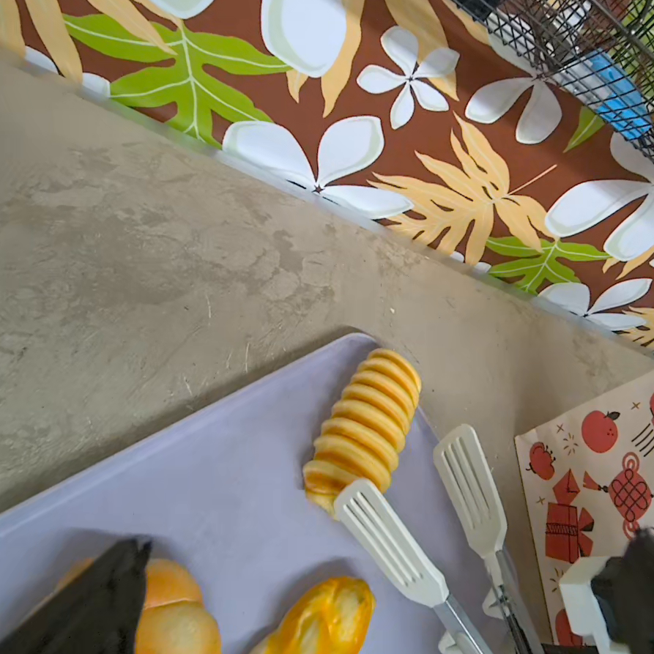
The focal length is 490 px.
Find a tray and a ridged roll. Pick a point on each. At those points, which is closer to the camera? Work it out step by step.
Tray: pixel (201, 487), depth ~ 33.2 cm
Ridged roll: pixel (362, 438), depth ~ 38.2 cm
Compare the depths: 33.2 < 38.2
Answer: tray
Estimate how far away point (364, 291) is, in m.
0.523
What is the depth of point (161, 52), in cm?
44.6
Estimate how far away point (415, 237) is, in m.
0.656
